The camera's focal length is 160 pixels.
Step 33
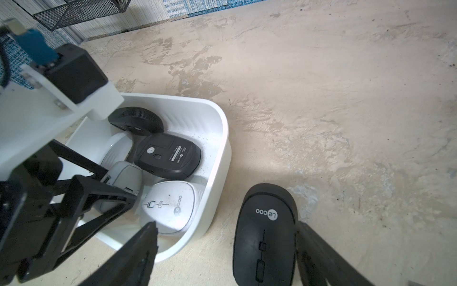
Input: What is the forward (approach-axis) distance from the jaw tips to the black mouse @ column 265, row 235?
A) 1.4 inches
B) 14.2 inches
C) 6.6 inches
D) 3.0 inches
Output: A
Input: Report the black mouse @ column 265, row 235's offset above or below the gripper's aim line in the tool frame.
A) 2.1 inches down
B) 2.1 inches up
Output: A
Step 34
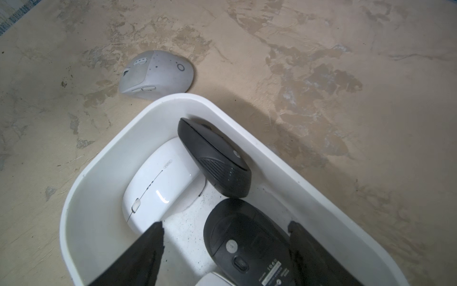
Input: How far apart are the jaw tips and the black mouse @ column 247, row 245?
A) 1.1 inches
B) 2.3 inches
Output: B
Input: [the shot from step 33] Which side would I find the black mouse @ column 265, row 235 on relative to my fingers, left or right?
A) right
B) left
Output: A
